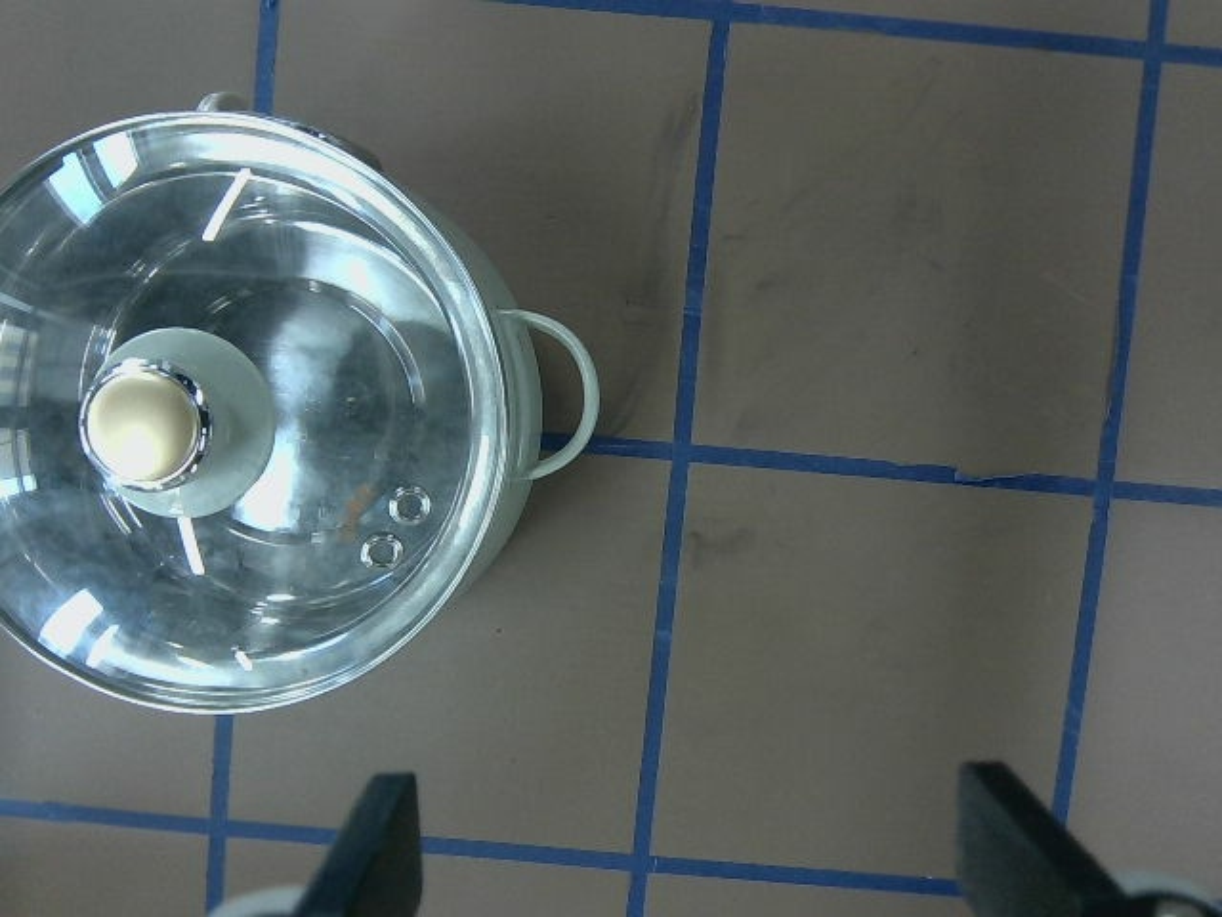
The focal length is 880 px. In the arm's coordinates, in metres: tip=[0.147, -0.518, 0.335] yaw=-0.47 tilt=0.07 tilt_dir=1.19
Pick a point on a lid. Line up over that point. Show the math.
Lid: pixel (252, 390)
Going straight down, the gripper lands at: (643, 548)
Gap right in the picture ≈ -0.145 m
Gap up in the picture ≈ 0.082 m
Picture right, in the arm's axes = (cos(yaw), sin(yaw)) = (cos(-0.47), sin(-0.47)) = (0.892, -0.453)
Picture up, in the arm's axes = (-sin(yaw), cos(yaw)) = (0.453, 0.892)
Move = gap right * picture right + gap up * picture up = -0.145 * (0.892, -0.453) + 0.082 * (0.453, 0.892) = (-0.092, 0.139) m
New position = tip + move = (0.147, -0.518) + (-0.092, 0.139) = (0.055, -0.379) m
Length of the move = sqrt((-0.092)^2 + 0.139^2) = 0.167 m
Already lined up (within 0.02 m)? 0.167 >= 0.02, so no
